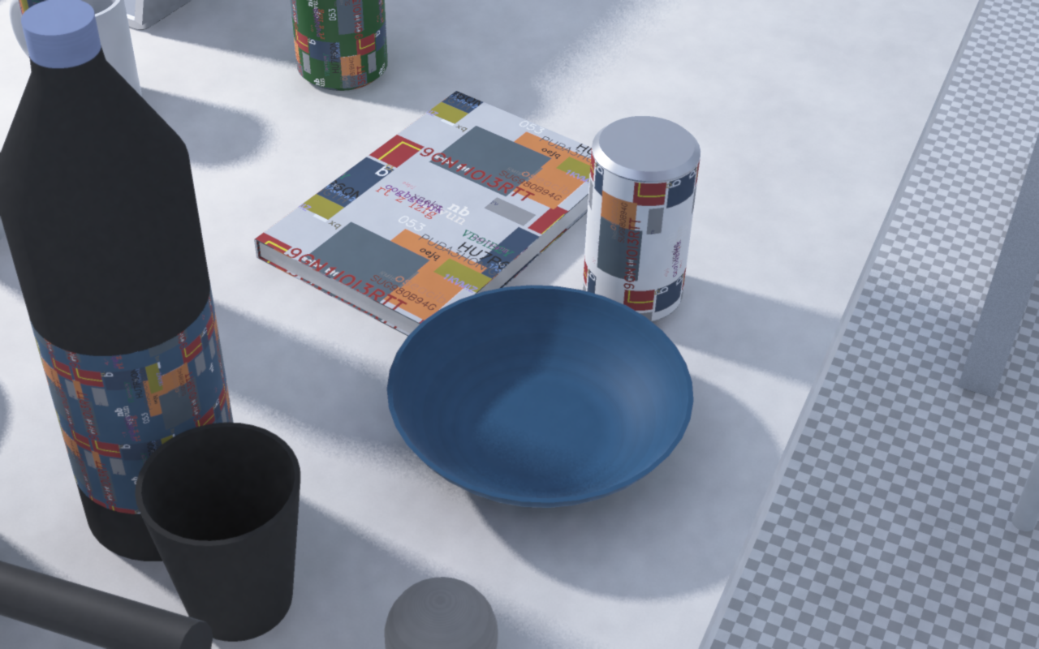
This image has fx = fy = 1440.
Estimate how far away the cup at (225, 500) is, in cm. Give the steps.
True size ≈ 11.0 cm
Edges: (192, 428), (281, 619)
Apparent size = √((281 - 192)² + (619 - 428)²) = 211 px
Depth = focal length × true size / apparent size = 1440 × 11.0 / 211 = 75.1 cm
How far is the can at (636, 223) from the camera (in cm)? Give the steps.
True size ≈ 12.0 cm
Edges: (626, 305), (650, 116)
Apparent size = √((650 - 626)² + (305 - 116)²) = 191 px
Depth = focal length × true size / apparent size = 1440 × 12.0 / 191 = 90.5 cm
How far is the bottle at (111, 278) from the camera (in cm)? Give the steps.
True size ≈ 8.5 cm
Edges: (23, 294), (206, 263)
Apparent size = √((206 - 23)² + (294 - 263)²) = 186 px
Depth = focal length × true size / apparent size = 1440 × 8.5 / 186 = 65.8 cm
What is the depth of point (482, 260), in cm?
95.1
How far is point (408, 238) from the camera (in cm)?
96.7
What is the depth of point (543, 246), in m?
0.986
